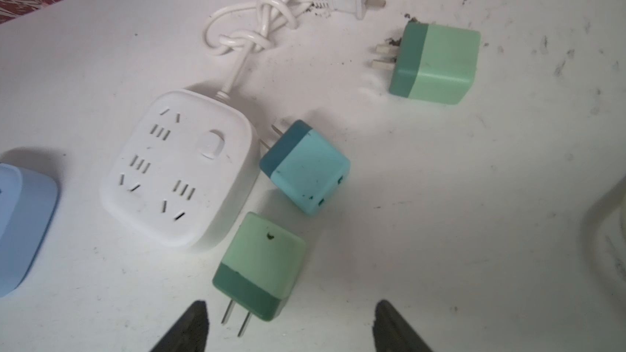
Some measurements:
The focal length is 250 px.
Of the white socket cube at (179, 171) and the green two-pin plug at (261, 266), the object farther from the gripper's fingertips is the white socket cube.
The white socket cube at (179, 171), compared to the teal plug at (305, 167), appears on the left side in the image.
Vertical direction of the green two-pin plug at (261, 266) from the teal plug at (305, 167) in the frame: down
